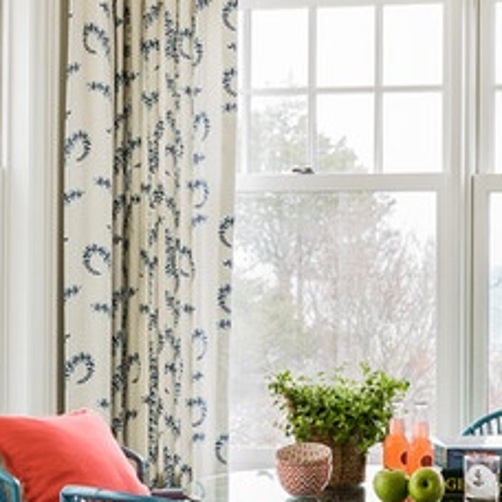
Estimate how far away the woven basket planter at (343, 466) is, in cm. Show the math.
Endpoints: (344, 442), (344, 494)
Actual span ≈ 13.5 cm
Span in pixels = 494 - 442 = 52 px
Focal length ≈ 1690 px
Depth = focal length * actual span / span in pixels = 1690 * 13.5 / 52 = 438.8 cm
